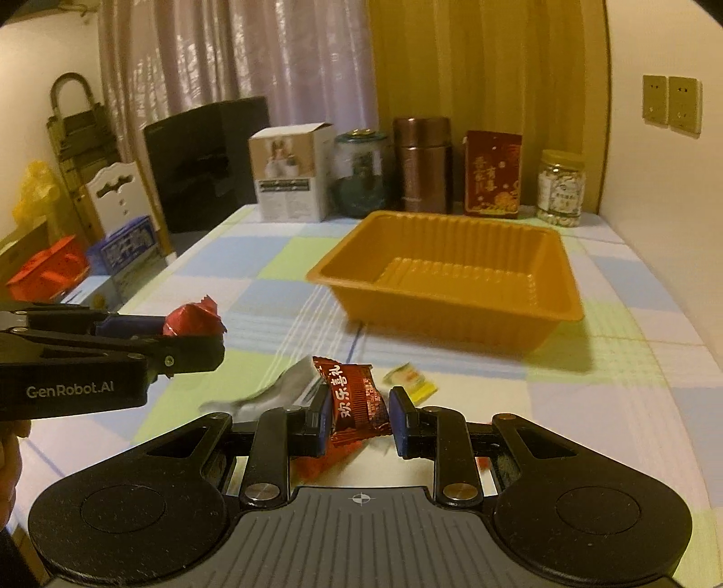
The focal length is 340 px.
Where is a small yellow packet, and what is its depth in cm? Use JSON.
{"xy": [405, 376], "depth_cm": 28.7}
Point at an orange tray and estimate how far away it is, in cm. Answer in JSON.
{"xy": [460, 278], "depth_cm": 42.9}
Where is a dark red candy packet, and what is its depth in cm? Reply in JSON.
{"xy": [197, 317], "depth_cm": 15.8}
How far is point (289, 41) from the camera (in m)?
1.151
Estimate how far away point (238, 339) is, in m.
0.364
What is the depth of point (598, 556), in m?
0.033
